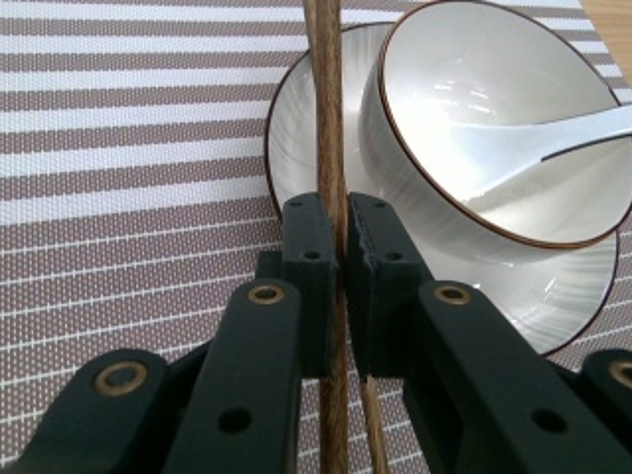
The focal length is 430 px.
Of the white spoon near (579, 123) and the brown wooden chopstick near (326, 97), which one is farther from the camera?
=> white spoon
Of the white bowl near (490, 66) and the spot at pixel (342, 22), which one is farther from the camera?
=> spot at pixel (342, 22)
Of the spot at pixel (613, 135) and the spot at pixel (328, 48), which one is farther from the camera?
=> spot at pixel (613, 135)
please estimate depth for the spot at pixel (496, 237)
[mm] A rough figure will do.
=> 145
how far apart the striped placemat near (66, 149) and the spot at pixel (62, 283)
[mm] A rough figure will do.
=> 63
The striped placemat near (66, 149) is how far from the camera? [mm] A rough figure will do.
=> 189
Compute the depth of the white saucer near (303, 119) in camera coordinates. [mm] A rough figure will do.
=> 209
